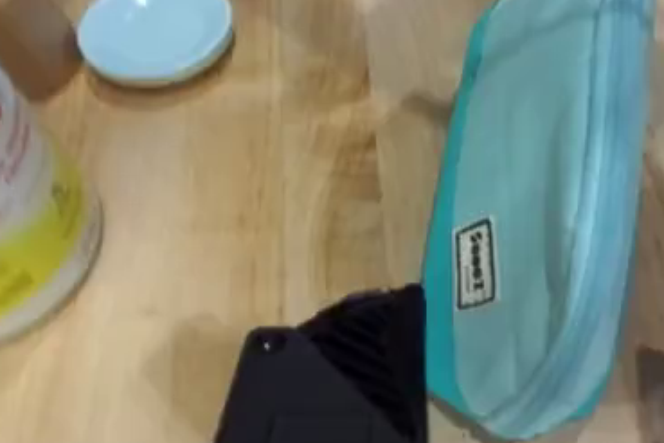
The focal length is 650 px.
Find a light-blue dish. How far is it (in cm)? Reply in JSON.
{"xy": [155, 29], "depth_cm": 34.7}
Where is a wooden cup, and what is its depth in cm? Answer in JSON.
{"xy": [15, 18], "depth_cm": 30.2}
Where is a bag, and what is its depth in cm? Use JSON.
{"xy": [535, 204], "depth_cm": 21.9}
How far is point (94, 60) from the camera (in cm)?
32.8
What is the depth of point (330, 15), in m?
0.368
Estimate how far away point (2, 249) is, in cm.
23.7
